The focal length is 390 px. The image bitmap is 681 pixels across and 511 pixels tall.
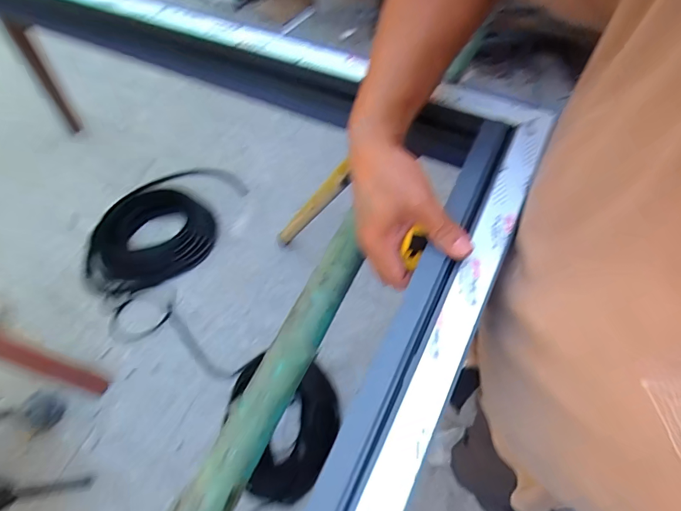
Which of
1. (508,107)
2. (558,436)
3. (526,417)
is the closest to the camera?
(558,436)

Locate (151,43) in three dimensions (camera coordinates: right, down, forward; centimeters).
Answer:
(-29.2, -32.6, 60.4)

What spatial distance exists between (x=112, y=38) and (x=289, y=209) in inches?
48.70

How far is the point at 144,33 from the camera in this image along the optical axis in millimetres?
600

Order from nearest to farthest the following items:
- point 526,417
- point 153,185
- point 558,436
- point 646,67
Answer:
1. point 646,67
2. point 558,436
3. point 526,417
4. point 153,185

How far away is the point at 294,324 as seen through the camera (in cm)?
45.2

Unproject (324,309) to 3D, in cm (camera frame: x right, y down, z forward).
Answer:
(-1.9, 6.4, 46.1)

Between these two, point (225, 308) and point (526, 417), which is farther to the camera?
point (225, 308)

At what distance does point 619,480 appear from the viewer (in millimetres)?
259

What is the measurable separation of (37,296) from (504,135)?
6.890ft

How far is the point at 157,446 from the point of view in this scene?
142.4 cm

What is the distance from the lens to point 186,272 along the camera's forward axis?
1686mm

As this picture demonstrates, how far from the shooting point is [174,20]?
1.848ft

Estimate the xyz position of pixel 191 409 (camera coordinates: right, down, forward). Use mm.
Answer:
(-561, 579, 1470)

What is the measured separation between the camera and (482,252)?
37.4cm

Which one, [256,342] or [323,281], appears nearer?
[323,281]

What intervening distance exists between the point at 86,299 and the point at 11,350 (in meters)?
0.360

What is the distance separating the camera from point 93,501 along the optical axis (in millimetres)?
1334

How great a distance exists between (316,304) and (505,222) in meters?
0.224

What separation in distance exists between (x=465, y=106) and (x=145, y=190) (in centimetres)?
175.1

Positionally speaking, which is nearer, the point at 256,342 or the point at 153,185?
the point at 256,342

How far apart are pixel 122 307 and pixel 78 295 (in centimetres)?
30.3

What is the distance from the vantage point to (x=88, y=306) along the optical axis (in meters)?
1.678
